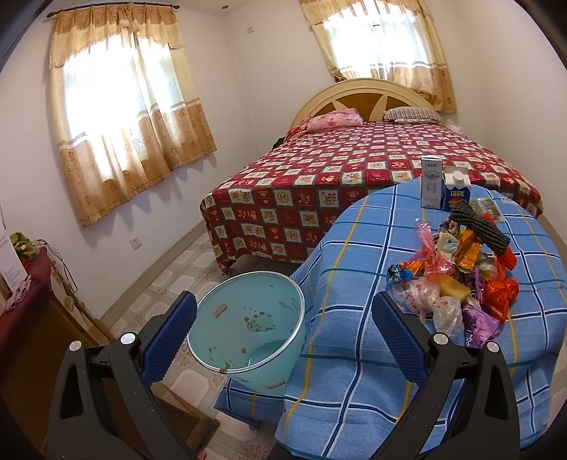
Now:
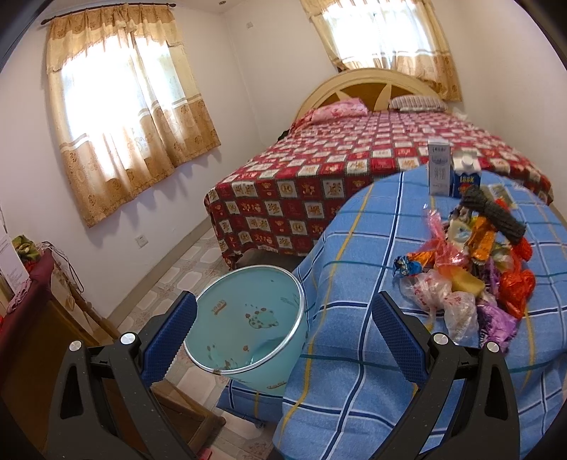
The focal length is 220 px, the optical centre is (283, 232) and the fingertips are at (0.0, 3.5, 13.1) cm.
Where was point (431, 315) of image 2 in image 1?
[421, 317]
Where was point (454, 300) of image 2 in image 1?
[441, 303]
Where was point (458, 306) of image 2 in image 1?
[445, 309]
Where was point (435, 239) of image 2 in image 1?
[425, 249]
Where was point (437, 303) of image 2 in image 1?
[426, 307]
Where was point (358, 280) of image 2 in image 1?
[354, 286]
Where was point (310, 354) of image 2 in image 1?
[310, 354]
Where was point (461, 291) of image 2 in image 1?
[448, 296]
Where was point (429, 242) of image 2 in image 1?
[420, 252]
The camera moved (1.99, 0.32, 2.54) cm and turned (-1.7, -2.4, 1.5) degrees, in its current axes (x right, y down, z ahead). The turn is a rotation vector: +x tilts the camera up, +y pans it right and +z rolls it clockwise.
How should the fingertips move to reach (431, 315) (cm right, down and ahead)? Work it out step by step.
Same point in image 1: (421, 317)
Lens distortion: too large to triangulate
Depth ≈ 21.0 cm
Right of the camera ≈ 18.2 cm
Down from the camera ≈ 10.1 cm
Offset = (right, down, depth) - fingertips = (18.2, 10.1, 21.0) - (0.0, 3.5, 13.1) = (18.2, 6.6, 7.9) cm
Would closing now pinch that exact spot? no
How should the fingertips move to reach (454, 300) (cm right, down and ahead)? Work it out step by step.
Same point in image 1: (441, 303)
Lens distortion: too large to triangulate
Depth ≈ 17.4 cm
Right of the camera ≈ 18.3 cm
Down from the camera ≈ 7.2 cm
Offset = (right, down, depth) - fingertips = (18.3, 7.2, 17.4) - (0.0, 3.5, 13.1) = (18.3, 3.7, 4.3) cm
Would closing now pinch that exact spot? no
